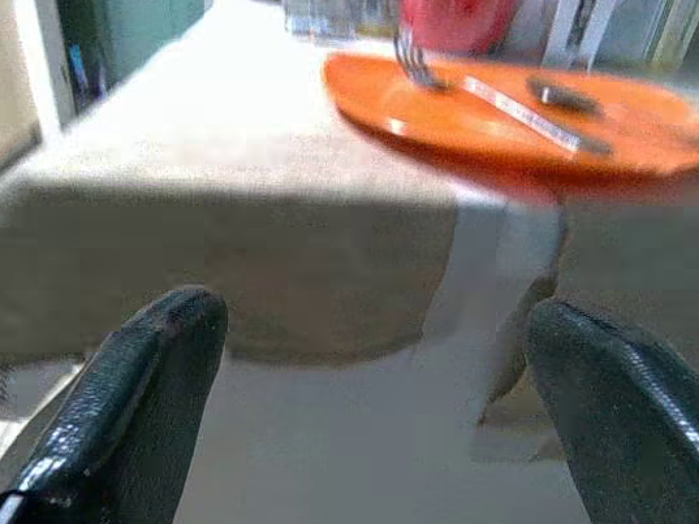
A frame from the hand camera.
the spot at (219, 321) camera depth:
9.8 cm
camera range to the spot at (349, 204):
22.4 cm
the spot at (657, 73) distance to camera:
54.4 cm
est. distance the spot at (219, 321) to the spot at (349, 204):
13.2 cm
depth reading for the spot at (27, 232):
20.9 cm
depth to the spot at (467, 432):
34.4 cm
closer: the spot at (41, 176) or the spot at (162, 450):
the spot at (162, 450)
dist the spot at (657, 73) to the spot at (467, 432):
43.0 cm
